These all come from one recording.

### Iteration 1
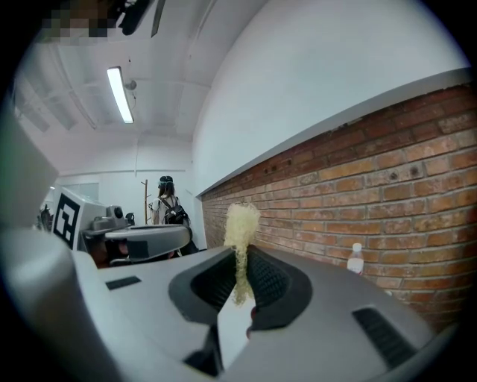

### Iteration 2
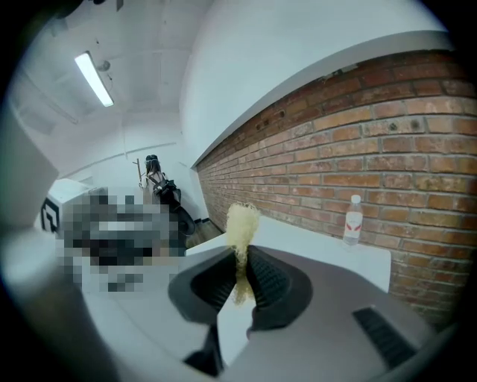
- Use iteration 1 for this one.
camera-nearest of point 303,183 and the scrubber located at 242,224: scrubber located at 242,224
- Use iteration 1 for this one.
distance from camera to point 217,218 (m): 1.639
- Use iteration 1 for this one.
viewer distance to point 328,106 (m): 0.268
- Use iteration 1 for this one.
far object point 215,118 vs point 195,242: point 195,242
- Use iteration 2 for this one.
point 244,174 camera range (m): 0.939
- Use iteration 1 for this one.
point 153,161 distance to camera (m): 2.334
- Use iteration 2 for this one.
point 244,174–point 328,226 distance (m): 0.703
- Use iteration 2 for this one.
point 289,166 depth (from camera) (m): 0.561
